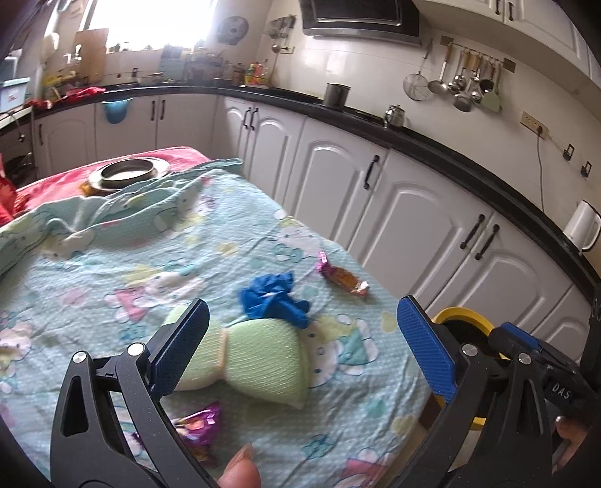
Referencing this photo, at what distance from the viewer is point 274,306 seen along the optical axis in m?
0.212

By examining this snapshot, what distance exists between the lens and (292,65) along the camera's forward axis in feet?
4.784

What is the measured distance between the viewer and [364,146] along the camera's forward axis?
743mm

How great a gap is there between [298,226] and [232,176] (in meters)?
0.210

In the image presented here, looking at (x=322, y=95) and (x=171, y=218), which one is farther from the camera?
(x=322, y=95)

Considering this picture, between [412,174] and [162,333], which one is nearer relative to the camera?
[162,333]

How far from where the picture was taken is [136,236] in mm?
265

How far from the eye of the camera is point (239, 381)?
0.148 meters

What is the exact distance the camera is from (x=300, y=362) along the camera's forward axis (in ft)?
0.597

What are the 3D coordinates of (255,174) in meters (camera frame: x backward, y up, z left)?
(-1.220, 0.356, 0.244)

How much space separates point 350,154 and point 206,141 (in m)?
1.109

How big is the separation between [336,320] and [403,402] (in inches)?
4.97

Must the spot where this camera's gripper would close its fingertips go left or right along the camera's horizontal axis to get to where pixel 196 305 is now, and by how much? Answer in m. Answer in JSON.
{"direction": "left", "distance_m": 0.047}

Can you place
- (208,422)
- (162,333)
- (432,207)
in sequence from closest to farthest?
(162,333), (208,422), (432,207)

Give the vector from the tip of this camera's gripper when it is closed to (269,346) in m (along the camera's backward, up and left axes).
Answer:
(-0.047, -0.055, 0.026)

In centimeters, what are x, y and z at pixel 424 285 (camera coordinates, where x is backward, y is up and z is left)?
(-72.0, -16.1, -43.6)

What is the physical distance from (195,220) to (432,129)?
1.222 metres

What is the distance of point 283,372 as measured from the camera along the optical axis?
163mm

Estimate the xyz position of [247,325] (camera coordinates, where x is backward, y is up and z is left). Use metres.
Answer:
(-0.189, -0.075, 0.046)

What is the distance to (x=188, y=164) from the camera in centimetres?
50.3

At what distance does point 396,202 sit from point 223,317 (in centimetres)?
67.4

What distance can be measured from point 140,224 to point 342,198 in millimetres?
733

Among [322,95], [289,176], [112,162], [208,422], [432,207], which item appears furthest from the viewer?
[322,95]

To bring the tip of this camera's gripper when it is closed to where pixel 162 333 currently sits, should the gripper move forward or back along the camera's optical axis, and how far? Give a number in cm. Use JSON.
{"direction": "back", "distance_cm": 5.6}

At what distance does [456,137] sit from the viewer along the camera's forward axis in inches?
35.73

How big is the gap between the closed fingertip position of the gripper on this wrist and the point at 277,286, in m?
0.113

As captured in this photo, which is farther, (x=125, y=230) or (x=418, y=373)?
(x=125, y=230)
